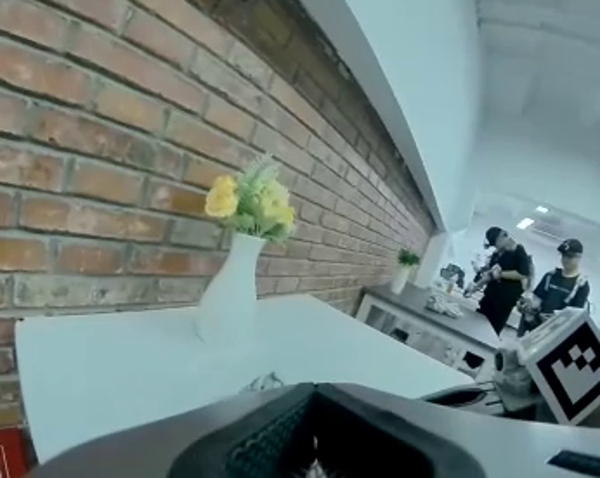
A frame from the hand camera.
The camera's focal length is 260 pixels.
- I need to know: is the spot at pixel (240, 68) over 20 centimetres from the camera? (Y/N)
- Y.
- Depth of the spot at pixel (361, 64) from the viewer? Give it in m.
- 0.596 metres.
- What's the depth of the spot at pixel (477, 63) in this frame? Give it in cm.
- 167.2 centimetres.
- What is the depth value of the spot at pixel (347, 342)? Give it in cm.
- 61.8 centimetres.
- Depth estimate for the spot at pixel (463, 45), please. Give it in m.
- 1.193 metres.
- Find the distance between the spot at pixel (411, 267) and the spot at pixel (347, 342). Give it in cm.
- 101.2 centimetres.
